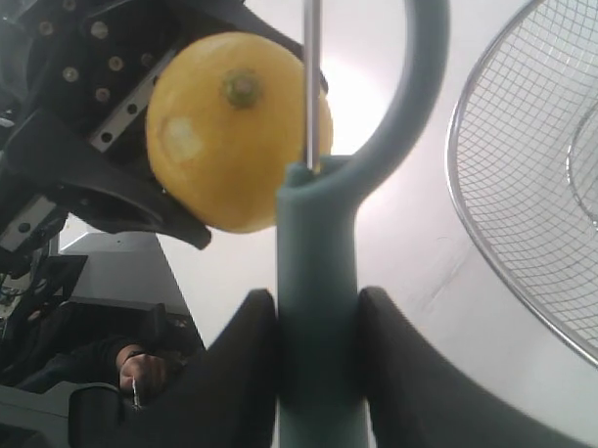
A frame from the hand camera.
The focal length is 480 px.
Input: I'm checking: the peeler seen at (x=318, y=252) further than 20 cm from the camera? (Y/N)
Output: N
Input: Could you tell me how far apart the basket seen at (x=539, y=175) and the peeler seen at (x=318, y=252) really are?
Output: They're about 27.0 cm apart.
Input: distance from camera to the basket seen at (x=539, y=175)?
Output: That's 31.7 cm.
Input: Guess how far the lemon seen at (x=221, y=135) is from the lens.
Output: 11.7 cm or so.
